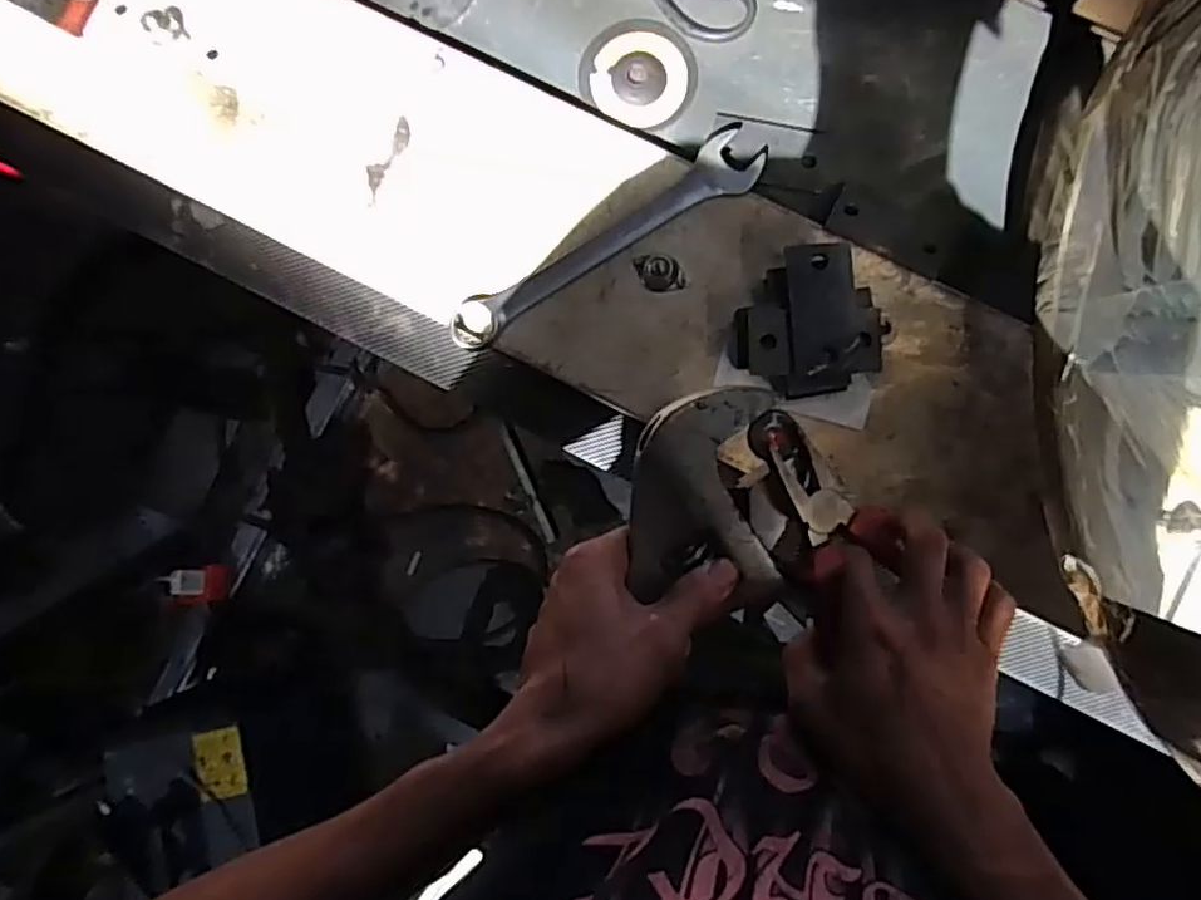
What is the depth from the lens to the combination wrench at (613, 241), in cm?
62.1
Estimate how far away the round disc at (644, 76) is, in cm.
65.0
